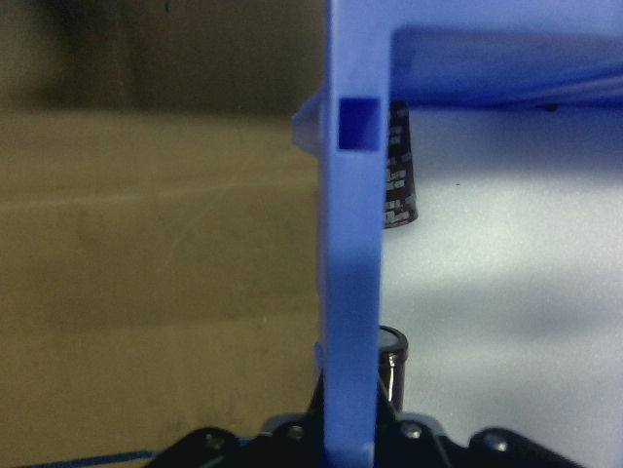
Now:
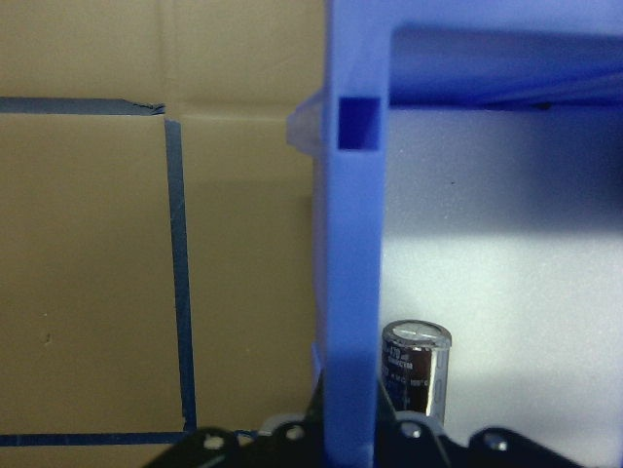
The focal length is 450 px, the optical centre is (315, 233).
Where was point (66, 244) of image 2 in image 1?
out of view
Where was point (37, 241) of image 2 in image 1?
out of view
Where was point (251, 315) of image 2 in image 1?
out of view
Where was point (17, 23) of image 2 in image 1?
out of view
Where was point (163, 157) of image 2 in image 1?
out of view
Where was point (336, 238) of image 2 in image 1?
moved
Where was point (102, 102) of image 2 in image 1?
out of view
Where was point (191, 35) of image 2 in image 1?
out of view
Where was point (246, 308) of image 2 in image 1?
out of view
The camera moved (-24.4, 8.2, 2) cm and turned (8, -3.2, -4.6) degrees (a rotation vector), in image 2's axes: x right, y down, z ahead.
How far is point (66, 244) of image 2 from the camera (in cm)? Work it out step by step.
Match in image 1: out of view, so can't triangulate
Estimated depth ≈ 30.4 cm
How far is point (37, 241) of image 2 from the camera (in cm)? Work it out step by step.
Match in image 1: out of view, so can't triangulate
Estimated depth ≈ 30.3 cm
